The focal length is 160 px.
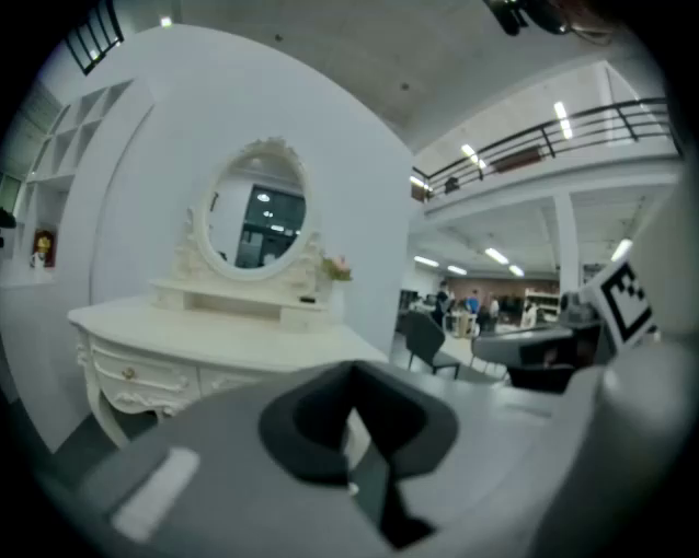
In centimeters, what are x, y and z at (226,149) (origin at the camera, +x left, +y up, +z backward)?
(58.1, 61.2, -55.0)

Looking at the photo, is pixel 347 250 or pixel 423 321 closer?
pixel 347 250

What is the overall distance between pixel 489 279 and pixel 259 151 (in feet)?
21.382

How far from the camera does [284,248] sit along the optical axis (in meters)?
0.746

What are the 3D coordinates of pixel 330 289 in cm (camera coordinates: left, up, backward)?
(9.8, -5.4, -84.2)

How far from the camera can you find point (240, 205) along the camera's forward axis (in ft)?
2.152

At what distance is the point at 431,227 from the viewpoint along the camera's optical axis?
330.3cm

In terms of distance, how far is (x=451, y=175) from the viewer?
128.76 inches

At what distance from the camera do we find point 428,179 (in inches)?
131.94

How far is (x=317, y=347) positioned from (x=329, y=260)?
380mm

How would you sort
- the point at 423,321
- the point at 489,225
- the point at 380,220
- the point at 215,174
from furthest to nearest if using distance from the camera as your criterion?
the point at 489,225 > the point at 423,321 > the point at 380,220 > the point at 215,174

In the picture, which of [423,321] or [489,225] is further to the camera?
[489,225]

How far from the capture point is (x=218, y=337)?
35.8 centimetres

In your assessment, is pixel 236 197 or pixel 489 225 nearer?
pixel 236 197

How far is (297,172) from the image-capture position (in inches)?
27.57

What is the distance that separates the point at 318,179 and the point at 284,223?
0.302 meters

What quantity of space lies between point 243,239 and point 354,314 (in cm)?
68.3

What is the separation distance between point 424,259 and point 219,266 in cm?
478.3

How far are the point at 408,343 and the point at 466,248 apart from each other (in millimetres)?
3927

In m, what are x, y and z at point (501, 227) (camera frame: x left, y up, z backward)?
(-3.382, 1.167, -2.826)

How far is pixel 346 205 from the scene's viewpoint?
2.841 ft

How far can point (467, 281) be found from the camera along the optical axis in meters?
5.056

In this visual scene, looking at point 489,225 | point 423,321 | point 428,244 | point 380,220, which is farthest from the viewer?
point 428,244
